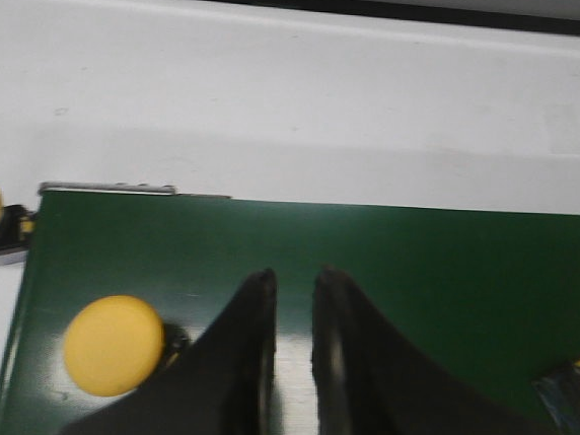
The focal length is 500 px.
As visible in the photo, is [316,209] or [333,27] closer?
[316,209]

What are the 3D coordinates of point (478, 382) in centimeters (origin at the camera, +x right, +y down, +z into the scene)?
(10.3, 9.0, 27.9)

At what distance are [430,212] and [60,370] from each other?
224mm

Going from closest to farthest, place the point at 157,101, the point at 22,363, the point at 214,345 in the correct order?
the point at 214,345, the point at 22,363, the point at 157,101

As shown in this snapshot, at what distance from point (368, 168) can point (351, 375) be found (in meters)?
0.32

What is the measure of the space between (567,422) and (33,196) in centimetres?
36.5

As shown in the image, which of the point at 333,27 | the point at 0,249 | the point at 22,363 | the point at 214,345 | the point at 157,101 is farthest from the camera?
the point at 333,27

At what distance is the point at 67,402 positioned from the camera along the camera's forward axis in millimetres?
259

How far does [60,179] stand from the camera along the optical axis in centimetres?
36.3

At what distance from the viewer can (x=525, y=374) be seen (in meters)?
0.28

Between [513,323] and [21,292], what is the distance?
0.28 meters

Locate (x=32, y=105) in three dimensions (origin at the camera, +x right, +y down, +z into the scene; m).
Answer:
(-0.196, -0.085, 0.380)

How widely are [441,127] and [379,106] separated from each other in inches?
2.10

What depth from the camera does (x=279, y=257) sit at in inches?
11.51

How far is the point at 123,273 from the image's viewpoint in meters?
0.28

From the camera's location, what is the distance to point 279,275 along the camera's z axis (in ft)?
0.95

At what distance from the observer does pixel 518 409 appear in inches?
10.87

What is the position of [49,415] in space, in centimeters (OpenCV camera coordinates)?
(-12.0, 9.8, 25.7)

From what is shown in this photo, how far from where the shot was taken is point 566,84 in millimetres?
431

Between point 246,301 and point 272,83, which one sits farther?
point 272,83

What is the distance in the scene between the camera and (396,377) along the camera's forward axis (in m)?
0.07

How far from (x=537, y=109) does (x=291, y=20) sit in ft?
0.74

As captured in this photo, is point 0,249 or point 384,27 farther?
point 384,27
